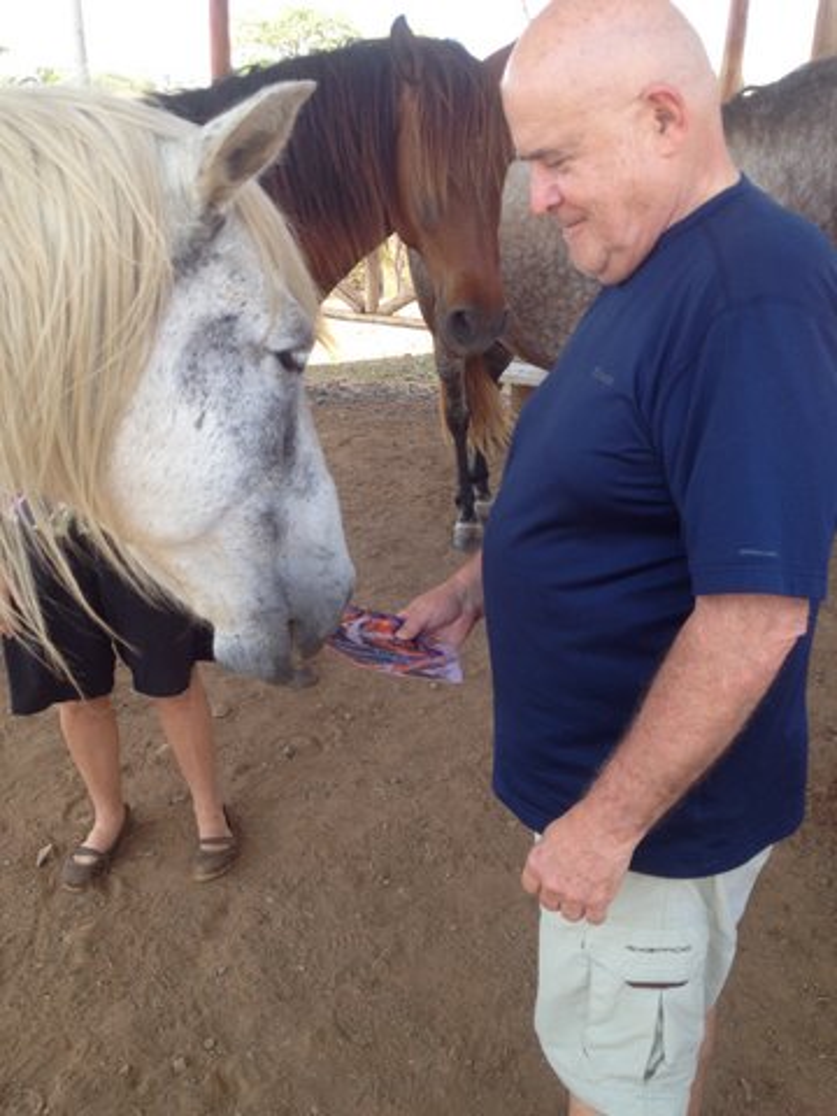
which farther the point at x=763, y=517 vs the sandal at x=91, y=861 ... sandal at x=91, y=861
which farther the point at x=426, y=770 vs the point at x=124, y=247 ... point at x=426, y=770
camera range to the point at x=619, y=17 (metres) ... 1.6
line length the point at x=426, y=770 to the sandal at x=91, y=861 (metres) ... 0.8
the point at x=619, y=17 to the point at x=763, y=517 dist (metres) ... 0.7
